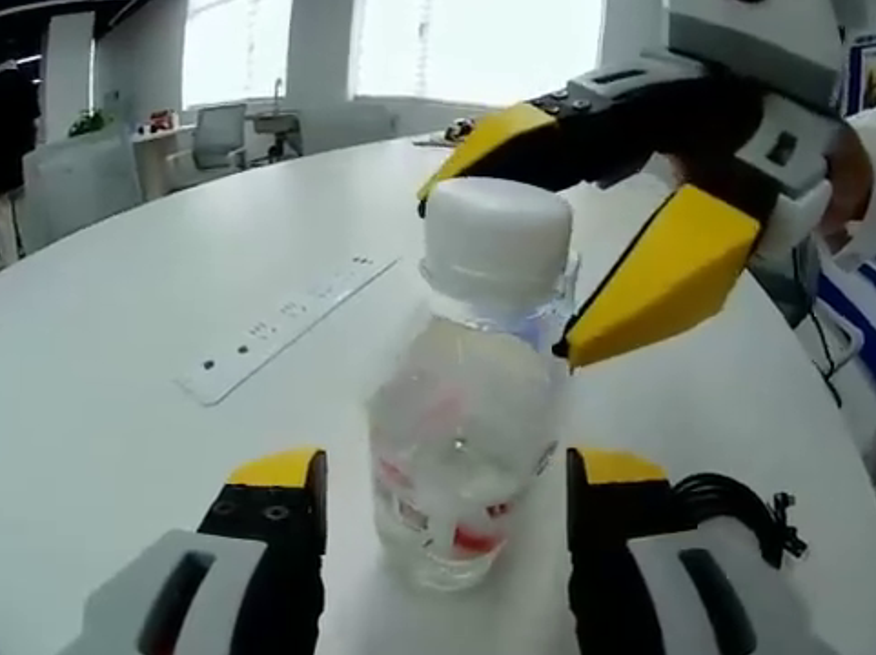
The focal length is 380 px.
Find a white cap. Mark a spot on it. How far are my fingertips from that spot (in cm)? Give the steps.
Where the fingertips would meet: at (439, 432), depth ≈ 12.4 cm
White cap: at (498, 233), depth ≈ 7.0 cm
Ahead = object depth − fingertip depth = 7.0 − 12.4 = -5.4 cm
Right of the fingertips ≈ 1.2 cm
Down from the fingertips ≈ -6.0 cm
Straight-line distance = √(ahead² + right² + down²) = √((-5.4)² + 1.2² + (-6.0)²) = 8.2 cm
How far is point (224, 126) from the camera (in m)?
2.367
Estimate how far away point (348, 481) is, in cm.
19.5
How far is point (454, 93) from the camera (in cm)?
233.8
